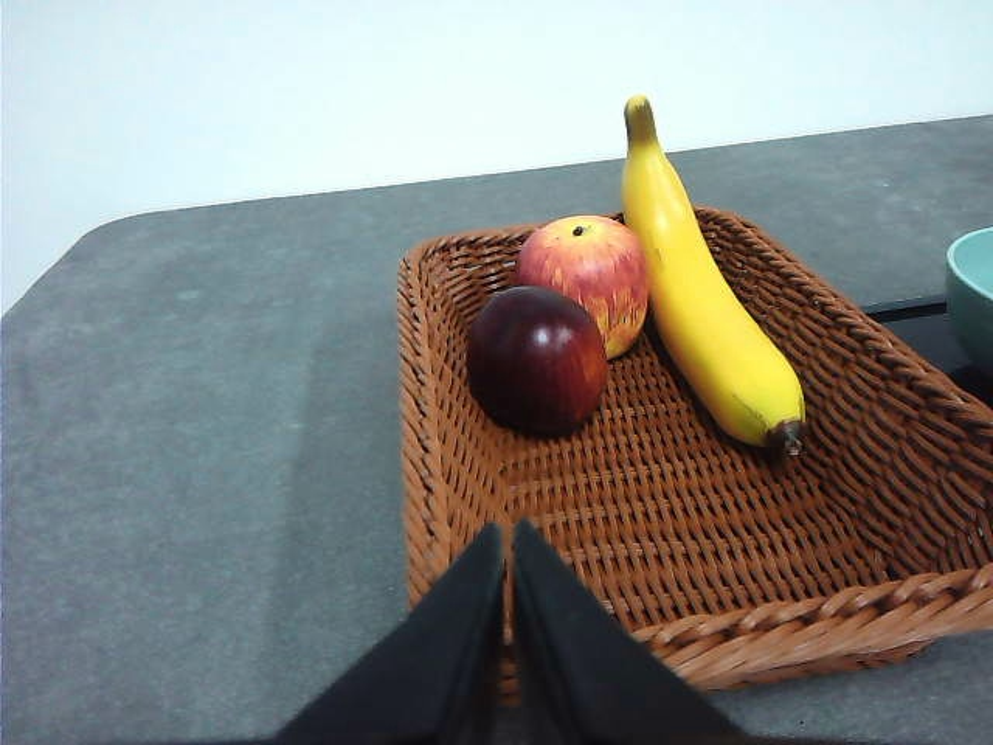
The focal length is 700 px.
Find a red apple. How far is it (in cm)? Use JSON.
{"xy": [587, 277], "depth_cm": 33.9}
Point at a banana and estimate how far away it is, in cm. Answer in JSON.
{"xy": [706, 311], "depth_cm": 32.9}
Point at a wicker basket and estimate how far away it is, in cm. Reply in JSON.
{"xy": [869, 466], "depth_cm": 26.8}
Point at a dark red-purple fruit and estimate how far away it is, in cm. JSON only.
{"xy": [537, 357], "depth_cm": 29.7}
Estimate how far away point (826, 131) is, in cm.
73.6
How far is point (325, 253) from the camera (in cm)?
55.8
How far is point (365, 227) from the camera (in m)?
0.600
